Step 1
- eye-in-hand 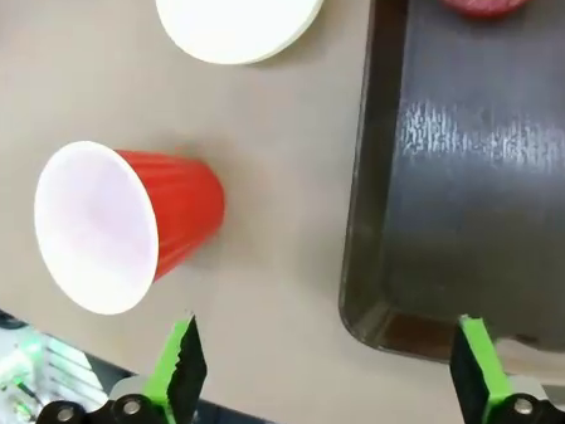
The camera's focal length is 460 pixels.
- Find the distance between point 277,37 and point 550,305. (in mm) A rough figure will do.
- 236 millimetres
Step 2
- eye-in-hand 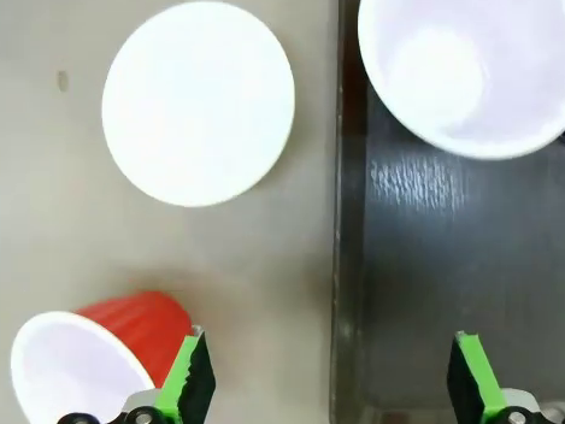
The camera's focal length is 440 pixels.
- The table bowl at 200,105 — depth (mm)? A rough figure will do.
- 237 millimetres
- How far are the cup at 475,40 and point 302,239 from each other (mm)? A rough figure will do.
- 169 millimetres
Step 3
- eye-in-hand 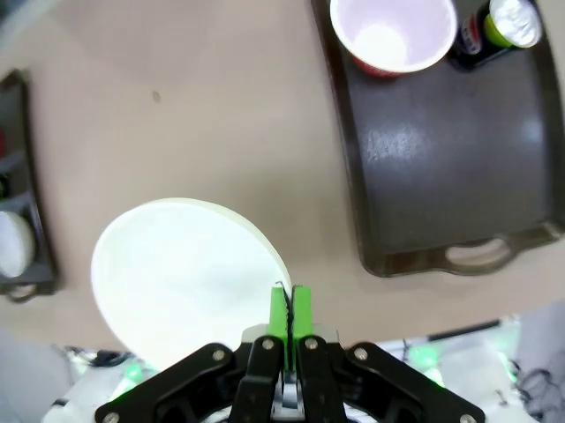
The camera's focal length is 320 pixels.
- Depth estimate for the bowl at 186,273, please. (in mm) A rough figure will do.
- 190 millimetres
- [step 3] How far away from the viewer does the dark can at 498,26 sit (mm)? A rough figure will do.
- 179 millimetres
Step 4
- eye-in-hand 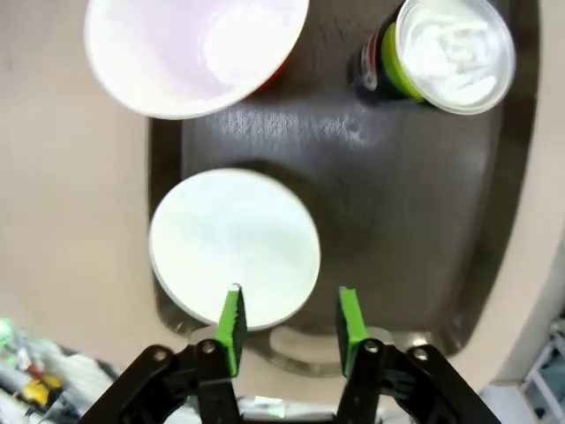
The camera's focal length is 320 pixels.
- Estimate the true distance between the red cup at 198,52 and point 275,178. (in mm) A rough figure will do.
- 109 millimetres
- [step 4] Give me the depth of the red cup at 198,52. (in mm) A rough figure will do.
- 202 millimetres
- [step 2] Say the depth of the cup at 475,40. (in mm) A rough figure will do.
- 239 millimetres
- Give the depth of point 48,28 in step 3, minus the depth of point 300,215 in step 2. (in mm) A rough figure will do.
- 65 millimetres
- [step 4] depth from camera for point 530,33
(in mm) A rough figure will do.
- 166 millimetres
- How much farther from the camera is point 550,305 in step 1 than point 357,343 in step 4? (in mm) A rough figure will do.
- 141 millimetres
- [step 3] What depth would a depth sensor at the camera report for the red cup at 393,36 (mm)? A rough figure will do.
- 293 millimetres
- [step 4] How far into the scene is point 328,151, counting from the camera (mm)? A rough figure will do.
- 226 millimetres
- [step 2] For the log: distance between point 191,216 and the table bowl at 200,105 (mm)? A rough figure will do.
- 82 millimetres
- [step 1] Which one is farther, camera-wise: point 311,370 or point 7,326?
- point 7,326
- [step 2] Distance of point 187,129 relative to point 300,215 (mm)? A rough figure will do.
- 90 millimetres
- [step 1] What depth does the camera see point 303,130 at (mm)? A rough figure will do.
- 297 millimetres
